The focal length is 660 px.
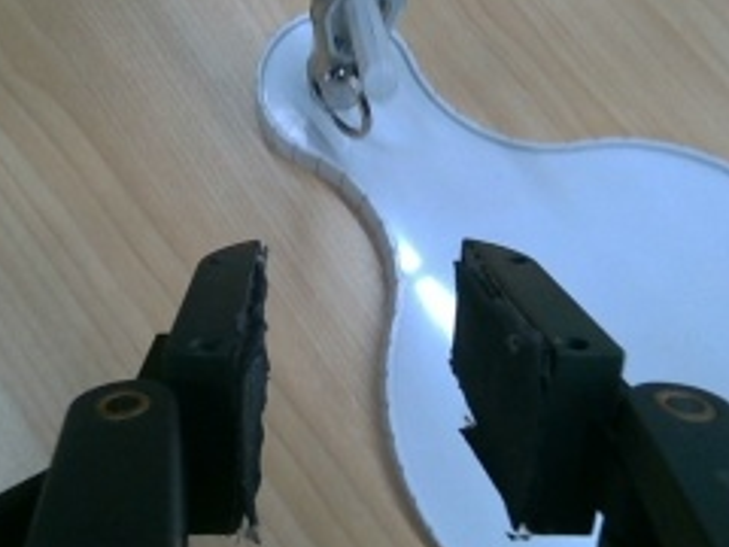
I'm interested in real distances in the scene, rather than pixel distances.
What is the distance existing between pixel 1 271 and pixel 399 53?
0.535ft

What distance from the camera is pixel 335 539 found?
220 mm

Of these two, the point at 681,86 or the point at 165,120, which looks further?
the point at 681,86

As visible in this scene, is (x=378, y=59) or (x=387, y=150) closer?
(x=378, y=59)

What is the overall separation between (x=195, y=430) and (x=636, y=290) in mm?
192

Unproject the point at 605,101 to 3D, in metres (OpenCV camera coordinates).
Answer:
(0.090, -0.065, 0.256)

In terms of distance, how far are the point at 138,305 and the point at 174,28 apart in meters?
0.108

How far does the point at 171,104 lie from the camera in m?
0.241

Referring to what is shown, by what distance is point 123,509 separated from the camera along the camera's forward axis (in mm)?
54

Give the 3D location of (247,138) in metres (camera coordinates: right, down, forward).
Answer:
(-0.044, -0.050, 0.241)

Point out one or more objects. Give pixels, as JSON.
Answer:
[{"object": "metal ring", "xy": [344, 89]}]

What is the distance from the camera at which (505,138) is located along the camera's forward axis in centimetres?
23.5

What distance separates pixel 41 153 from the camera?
233mm

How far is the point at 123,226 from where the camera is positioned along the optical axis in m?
0.231

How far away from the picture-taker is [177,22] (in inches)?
9.72

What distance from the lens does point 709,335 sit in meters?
0.231

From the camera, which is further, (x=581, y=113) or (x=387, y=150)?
(x=581, y=113)
